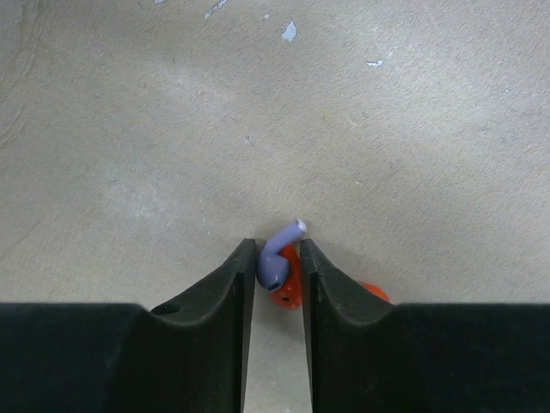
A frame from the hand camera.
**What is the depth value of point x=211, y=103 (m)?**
About 0.141m.

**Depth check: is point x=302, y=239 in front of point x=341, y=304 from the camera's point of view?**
No.

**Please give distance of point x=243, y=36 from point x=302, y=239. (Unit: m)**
About 0.087m.

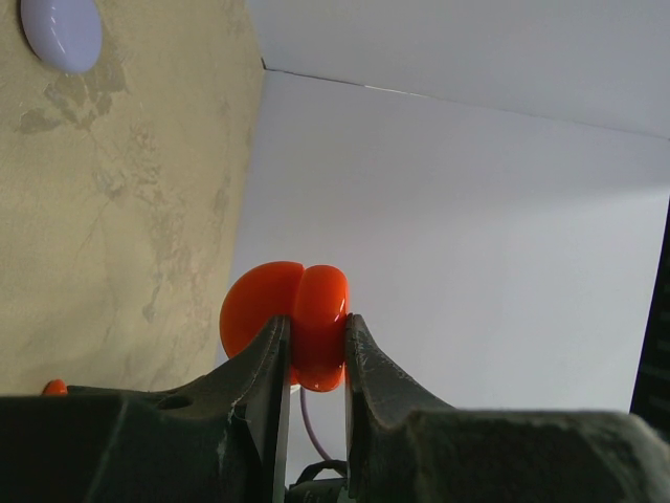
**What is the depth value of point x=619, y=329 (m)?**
About 0.879m.

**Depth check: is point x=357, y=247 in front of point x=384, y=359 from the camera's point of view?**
No.

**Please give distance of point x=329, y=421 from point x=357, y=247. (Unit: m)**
About 0.353m.

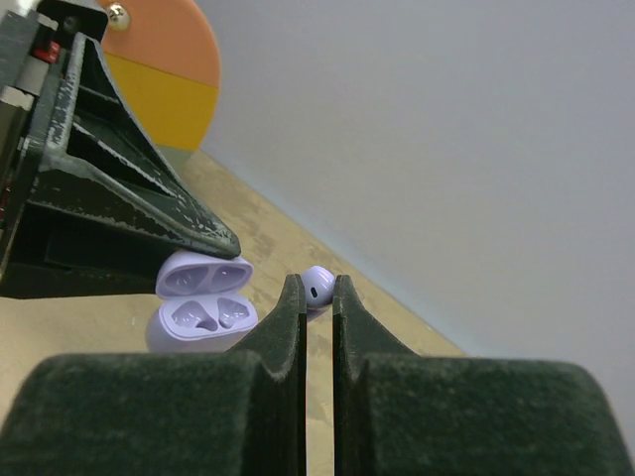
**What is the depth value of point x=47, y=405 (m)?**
About 0.033m.

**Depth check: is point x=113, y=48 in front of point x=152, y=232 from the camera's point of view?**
No.

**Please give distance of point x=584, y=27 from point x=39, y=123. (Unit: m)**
About 0.544m.

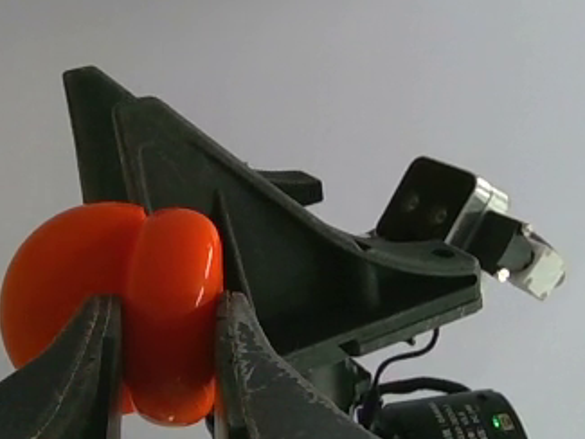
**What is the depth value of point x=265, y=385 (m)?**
About 0.093m.

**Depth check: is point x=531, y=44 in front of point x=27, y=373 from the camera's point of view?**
No.

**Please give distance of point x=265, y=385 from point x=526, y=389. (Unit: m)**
About 0.820m.

